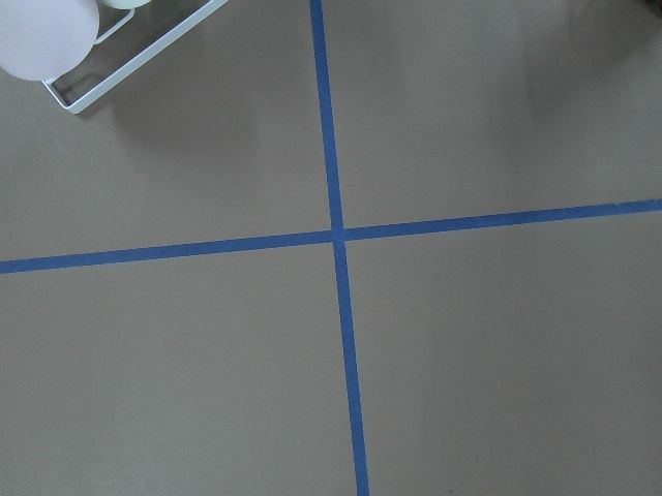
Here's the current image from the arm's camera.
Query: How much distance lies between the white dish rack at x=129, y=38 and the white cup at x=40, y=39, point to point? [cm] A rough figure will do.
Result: Approx. 11 cm.
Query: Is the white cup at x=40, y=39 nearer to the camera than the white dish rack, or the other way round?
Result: The white cup.
